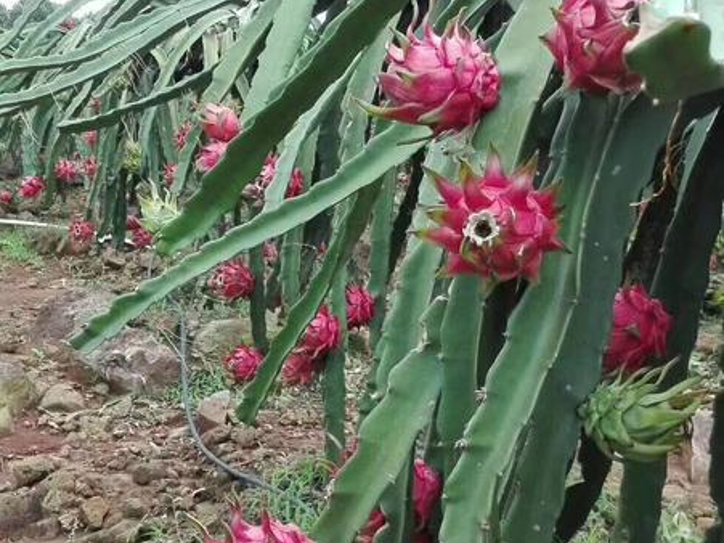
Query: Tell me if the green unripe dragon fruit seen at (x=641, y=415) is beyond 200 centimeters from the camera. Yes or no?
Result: No
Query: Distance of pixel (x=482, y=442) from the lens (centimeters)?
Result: It's roughly 106.5 centimeters from the lens.
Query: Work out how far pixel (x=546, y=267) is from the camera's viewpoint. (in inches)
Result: Its depth is about 43.5 inches.
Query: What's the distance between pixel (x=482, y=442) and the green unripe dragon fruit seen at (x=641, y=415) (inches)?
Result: Roughly 6.2 inches.
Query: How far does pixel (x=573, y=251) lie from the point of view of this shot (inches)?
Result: 43.4 inches, roughly.
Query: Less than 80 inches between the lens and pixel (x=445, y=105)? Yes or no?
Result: Yes
